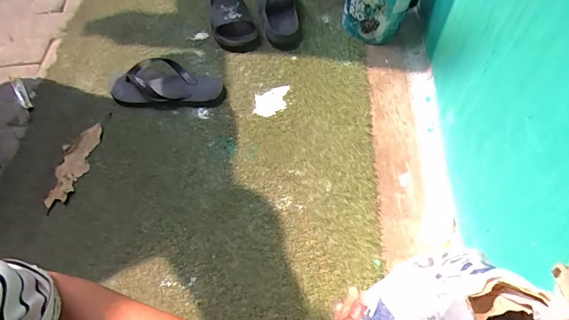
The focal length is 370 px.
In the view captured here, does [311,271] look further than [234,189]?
No

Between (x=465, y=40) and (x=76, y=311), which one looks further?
(x=465, y=40)

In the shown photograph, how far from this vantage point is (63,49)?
102.6cm

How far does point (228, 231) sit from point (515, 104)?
465 mm

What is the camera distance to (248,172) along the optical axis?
705 millimetres

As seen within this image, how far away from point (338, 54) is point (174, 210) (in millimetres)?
543

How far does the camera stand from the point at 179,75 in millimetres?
861

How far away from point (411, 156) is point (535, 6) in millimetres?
342

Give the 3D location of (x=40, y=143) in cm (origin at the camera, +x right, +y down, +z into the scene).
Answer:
(-52.3, -3.5, 80.3)

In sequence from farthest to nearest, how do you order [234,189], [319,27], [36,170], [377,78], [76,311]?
[319,27]
[377,78]
[36,170]
[234,189]
[76,311]

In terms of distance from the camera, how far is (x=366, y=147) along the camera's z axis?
28.98 inches

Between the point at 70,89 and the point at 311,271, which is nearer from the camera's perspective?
the point at 311,271

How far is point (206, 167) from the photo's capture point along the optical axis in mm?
721

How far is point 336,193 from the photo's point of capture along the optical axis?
67.2 centimetres

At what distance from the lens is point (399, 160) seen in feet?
2.426

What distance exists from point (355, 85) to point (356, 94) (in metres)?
0.023

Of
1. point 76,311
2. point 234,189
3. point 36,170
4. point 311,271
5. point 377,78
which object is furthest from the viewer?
point 377,78

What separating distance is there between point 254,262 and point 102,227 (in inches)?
10.35

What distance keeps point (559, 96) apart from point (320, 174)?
385 millimetres

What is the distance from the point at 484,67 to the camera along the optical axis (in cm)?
59.8

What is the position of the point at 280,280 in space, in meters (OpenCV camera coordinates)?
(-0.006, 0.187, 0.578)

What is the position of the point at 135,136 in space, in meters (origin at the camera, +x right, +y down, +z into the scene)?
(-0.307, -0.048, 0.772)

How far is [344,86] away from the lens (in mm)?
831
